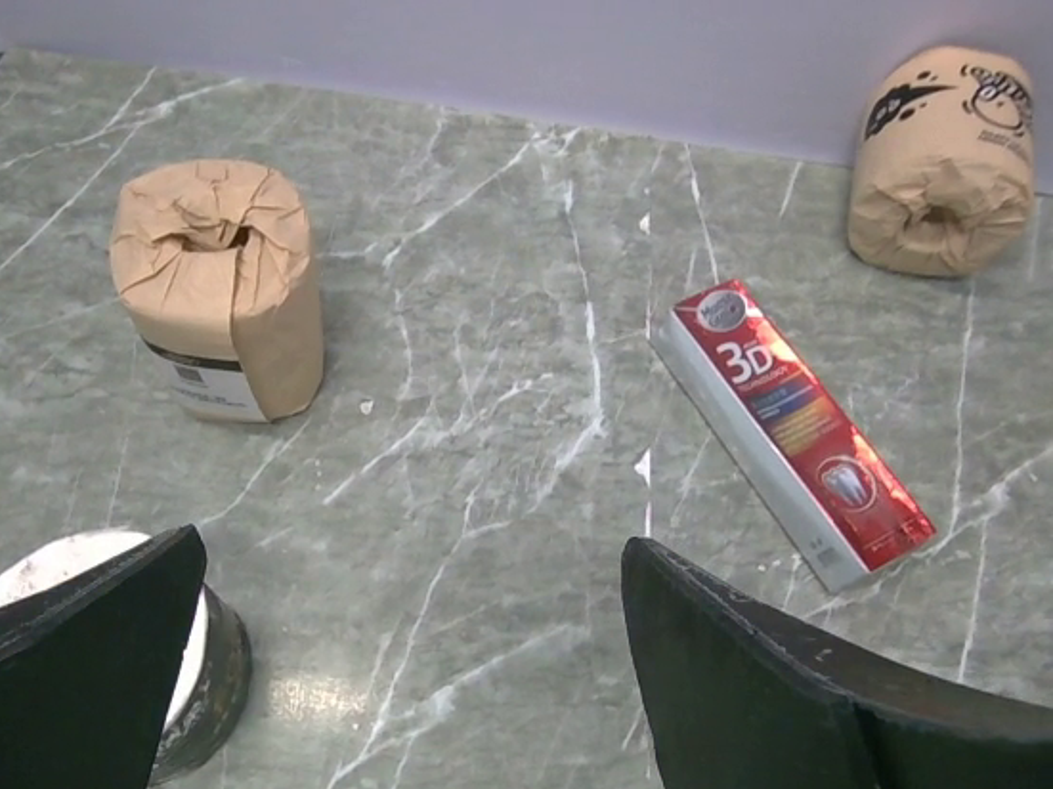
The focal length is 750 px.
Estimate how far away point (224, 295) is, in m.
0.36
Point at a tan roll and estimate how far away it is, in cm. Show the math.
Pixel: (945, 172)
Edges: (932, 274), (961, 48)
Apparent size = √((961 - 932)² + (274 - 48)²) = 228 px
Actual size ≈ 14.6 cm
Distance = focal length × actual size / apparent size = 750 × 14.6 / 228 = 48.0 cm
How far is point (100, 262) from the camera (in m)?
0.50
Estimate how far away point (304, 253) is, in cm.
37.4
